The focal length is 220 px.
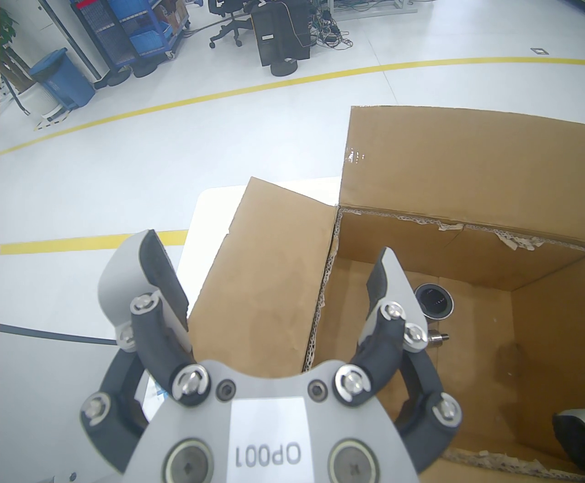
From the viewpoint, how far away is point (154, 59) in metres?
2.602

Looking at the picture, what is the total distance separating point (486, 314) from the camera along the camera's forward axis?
32.7cm

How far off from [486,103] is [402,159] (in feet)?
6.250

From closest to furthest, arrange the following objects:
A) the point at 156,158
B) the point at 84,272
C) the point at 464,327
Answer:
the point at 464,327 < the point at 84,272 < the point at 156,158

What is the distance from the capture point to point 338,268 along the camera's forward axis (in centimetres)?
40.1

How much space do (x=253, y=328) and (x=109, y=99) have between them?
10.912 ft

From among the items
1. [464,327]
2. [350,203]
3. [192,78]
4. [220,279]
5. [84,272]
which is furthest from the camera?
[192,78]

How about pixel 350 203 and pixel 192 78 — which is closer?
pixel 350 203

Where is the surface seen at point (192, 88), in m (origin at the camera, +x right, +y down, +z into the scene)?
(-0.857, -1.495, 2.135)

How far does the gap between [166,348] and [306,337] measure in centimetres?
16.9

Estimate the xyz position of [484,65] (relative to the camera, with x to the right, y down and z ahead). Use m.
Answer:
(1.671, -1.390, 1.574)

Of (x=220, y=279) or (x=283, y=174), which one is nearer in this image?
(x=220, y=279)

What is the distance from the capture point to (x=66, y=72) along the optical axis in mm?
2126

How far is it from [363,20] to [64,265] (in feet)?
11.838

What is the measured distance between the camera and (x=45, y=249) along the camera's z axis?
1.444 metres

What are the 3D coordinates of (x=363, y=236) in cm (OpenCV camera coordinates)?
(12.5, -0.3, 32.1)

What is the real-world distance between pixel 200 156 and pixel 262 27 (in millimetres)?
1345

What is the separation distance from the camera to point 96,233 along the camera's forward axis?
1433 mm

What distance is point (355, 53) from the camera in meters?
1.945

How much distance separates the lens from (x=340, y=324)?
363 millimetres

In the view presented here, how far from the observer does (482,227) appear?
0.794 ft

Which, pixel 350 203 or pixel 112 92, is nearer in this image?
pixel 350 203

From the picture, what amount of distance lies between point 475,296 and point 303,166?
1.207m
